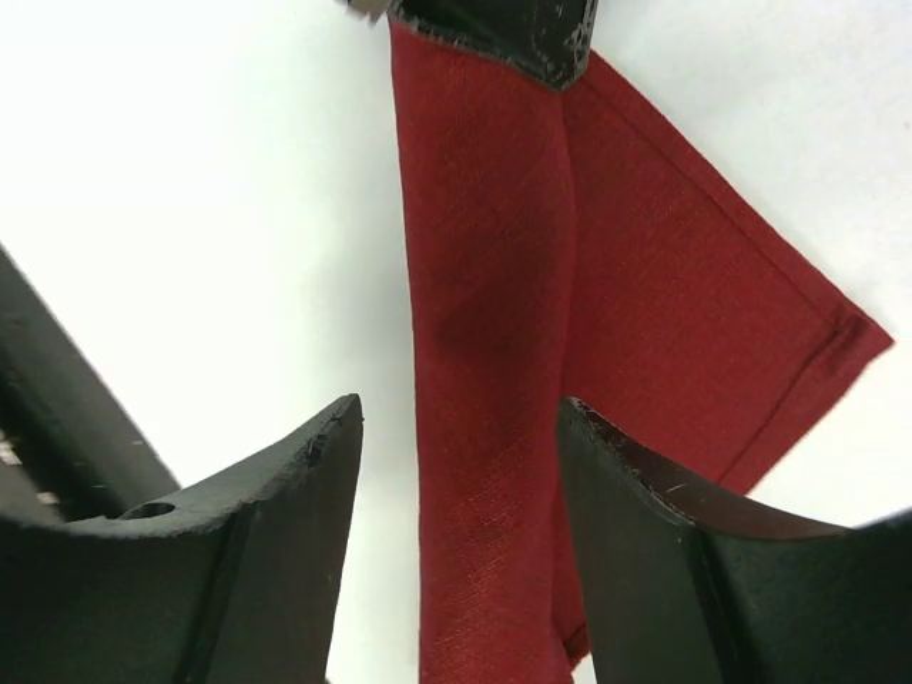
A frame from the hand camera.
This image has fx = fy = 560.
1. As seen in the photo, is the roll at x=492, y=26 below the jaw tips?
No.
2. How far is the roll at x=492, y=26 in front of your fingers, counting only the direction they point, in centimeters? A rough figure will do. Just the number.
9
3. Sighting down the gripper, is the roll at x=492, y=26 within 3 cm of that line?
No.
